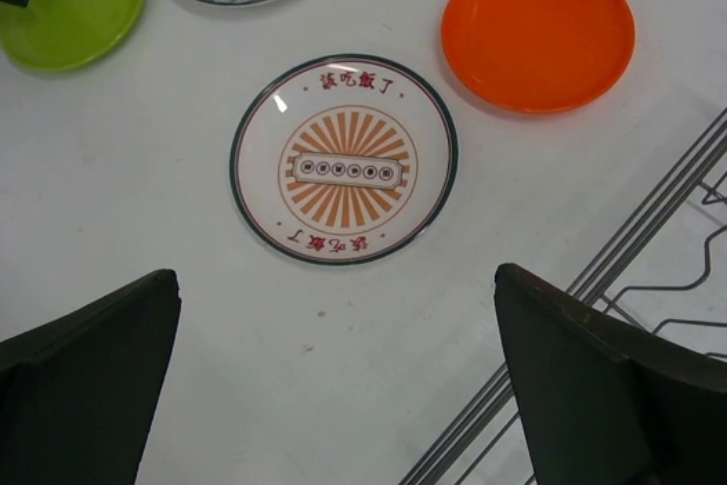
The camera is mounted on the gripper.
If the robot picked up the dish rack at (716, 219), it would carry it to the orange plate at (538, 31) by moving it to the left in the frame.
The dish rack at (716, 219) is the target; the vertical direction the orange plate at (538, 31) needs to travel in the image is down.
